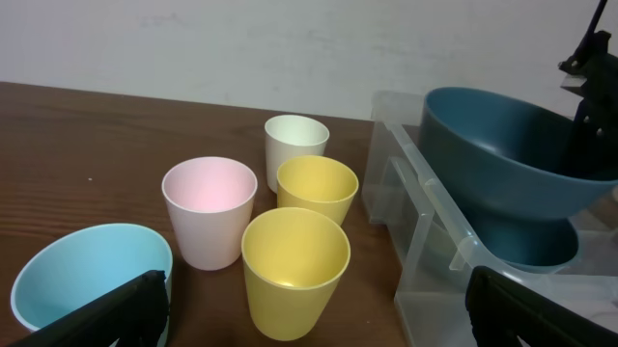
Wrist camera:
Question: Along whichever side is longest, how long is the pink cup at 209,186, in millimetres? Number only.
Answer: 100

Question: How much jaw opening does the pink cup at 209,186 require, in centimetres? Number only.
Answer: 6.2

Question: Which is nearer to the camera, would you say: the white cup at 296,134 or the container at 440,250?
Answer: container

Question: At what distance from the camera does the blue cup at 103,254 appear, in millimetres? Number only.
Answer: 208

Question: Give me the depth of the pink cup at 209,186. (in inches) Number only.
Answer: 11.6

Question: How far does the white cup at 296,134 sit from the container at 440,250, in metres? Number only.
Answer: 0.236

